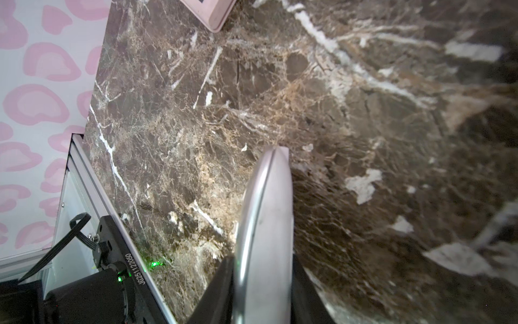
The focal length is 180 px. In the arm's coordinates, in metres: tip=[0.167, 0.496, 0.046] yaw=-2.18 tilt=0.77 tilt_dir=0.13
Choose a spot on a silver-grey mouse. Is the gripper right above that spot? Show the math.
Silver-grey mouse: at (264, 219)
Spot straight below the gripper: (283, 247)
Gap right in the image ≈ 0.017 m (measured in the arm's xy plane; from this camera angle, the point appears left of the landing spot)
Gap up in the image ≈ 0.028 m
Image right, in the arm's axes = (cos(yaw), sin(yaw)) = (cos(-2.18), sin(-2.18)) = (-0.572, -0.820)
Image up, in the arm's axes = (-sin(yaw), cos(yaw)) = (0.820, -0.572)
Move = gap right · image right + gap up · image up = 0.017 · (-0.572, -0.820) + 0.028 · (0.820, -0.572) = (0.013, -0.030) m
Goal = tip + move = (0.167, 0.496) + (0.013, -0.030) = (0.180, 0.466) m
Length of the move = √(0.013² + (-0.030)²) = 0.033 m
Lined up (within 0.02 m)? 0.033 ≥ 0.02, so no
